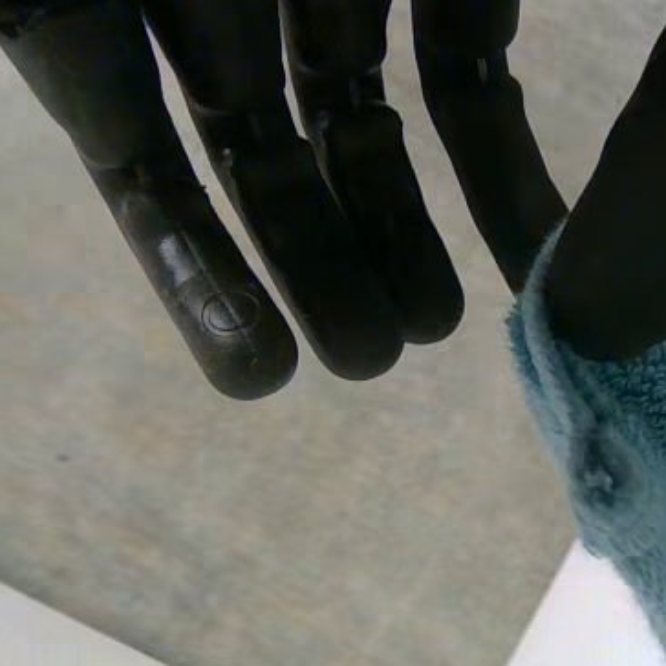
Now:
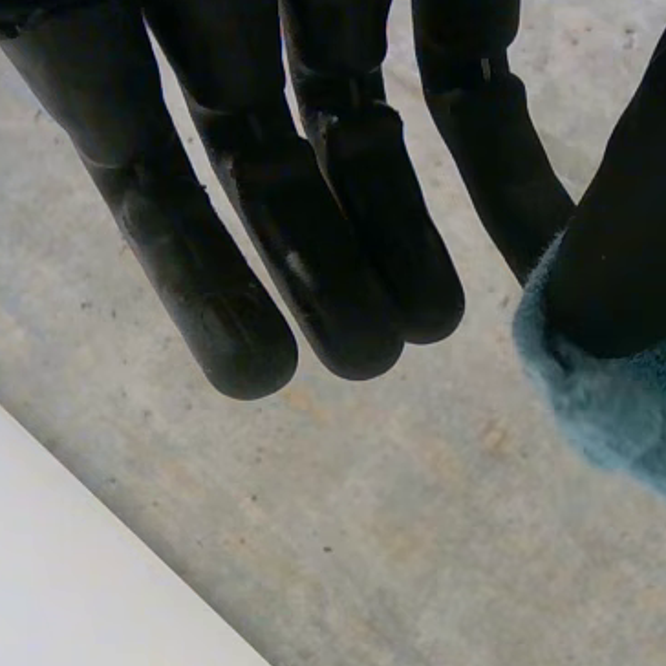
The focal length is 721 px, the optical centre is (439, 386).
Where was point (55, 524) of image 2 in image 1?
out of view
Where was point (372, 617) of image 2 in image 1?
[128, 519]
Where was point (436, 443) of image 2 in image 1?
[165, 323]
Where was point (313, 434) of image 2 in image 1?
[17, 334]
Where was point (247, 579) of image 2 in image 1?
out of view
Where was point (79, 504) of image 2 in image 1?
out of view
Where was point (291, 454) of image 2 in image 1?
out of view
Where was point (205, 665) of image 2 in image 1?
out of view
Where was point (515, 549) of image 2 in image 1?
[269, 420]
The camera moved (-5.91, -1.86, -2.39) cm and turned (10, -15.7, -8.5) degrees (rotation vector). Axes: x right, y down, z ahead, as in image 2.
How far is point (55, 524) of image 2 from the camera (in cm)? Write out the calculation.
Match in image 1: out of view, so can't triangulate
Depth by eye ≈ 65.7 cm
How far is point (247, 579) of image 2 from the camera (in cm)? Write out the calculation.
Match in image 1: out of view, so can't triangulate
Depth by eye ≈ 72.7 cm
